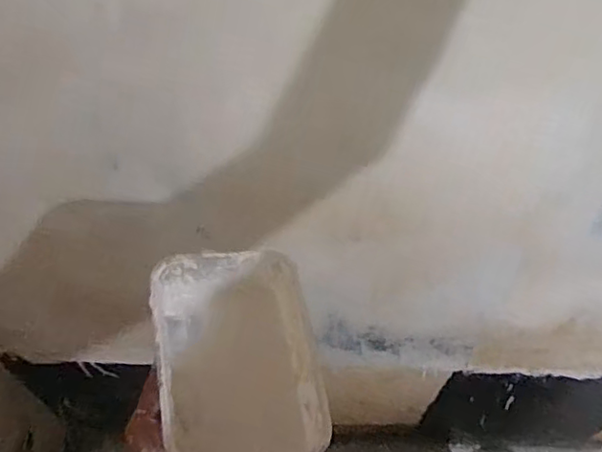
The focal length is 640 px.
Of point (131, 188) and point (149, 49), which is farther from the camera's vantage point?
point (131, 188)

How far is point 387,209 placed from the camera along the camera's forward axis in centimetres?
70.7

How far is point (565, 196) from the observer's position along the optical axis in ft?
2.249

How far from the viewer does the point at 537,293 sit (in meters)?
0.861

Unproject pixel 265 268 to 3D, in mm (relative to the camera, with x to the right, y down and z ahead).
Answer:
(-29, 35, 514)

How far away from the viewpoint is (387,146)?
622 millimetres

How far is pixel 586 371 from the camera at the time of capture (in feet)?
3.500

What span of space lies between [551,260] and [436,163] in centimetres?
25.3

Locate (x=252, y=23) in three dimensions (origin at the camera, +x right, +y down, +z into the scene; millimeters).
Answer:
(-39, -161, 521)

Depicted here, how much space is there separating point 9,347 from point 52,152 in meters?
0.505

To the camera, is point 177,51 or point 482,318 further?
point 482,318

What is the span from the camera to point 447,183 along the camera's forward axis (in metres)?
0.673

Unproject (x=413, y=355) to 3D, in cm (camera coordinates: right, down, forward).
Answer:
(18.7, 21.5, 104.1)

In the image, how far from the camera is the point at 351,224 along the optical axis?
72.8 centimetres

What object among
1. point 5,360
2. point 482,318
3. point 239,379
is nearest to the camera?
point 239,379

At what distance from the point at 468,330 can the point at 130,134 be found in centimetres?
60.0

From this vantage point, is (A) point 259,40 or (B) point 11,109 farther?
(B) point 11,109

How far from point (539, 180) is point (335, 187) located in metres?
0.210

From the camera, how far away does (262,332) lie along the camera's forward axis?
50.3 centimetres

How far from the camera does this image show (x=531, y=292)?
2.818 ft

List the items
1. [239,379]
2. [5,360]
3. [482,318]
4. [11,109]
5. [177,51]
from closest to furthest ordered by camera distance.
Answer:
1. [239,379]
2. [177,51]
3. [11,109]
4. [482,318]
5. [5,360]

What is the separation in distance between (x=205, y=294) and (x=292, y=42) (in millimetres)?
215

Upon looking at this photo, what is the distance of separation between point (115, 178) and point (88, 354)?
524mm
